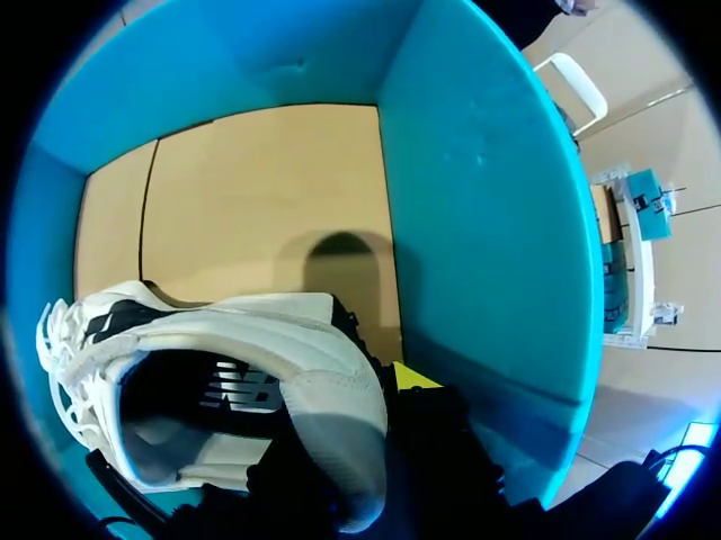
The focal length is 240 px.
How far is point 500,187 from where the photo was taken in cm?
6.5

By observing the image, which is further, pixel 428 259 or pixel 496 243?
pixel 428 259

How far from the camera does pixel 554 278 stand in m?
0.05

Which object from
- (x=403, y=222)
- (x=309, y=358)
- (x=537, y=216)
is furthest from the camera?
(x=403, y=222)

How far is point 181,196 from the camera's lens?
131 millimetres

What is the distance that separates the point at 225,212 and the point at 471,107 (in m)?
0.16

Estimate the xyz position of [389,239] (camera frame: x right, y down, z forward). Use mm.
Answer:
(9, -27, 168)

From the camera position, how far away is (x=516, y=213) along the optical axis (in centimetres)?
6.1

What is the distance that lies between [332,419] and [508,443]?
0.218 ft

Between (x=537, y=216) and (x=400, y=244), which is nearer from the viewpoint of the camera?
(x=537, y=216)

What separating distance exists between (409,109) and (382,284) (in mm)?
117

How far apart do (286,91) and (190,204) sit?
11.5 cm

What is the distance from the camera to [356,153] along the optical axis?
0.17m

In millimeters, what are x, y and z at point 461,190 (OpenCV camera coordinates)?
(34, -34, 86)

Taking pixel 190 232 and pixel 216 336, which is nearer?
pixel 216 336

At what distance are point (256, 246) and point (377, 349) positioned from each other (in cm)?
11.1

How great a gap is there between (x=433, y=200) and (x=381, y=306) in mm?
83

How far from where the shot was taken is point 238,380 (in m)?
0.10

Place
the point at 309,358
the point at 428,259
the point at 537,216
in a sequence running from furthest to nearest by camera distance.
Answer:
the point at 428,259 → the point at 309,358 → the point at 537,216

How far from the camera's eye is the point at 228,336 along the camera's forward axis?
7.6 centimetres

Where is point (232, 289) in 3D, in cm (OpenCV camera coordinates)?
(-9.8, 0.9, 14.1)

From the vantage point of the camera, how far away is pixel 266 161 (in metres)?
0.15

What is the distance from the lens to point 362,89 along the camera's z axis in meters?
0.15
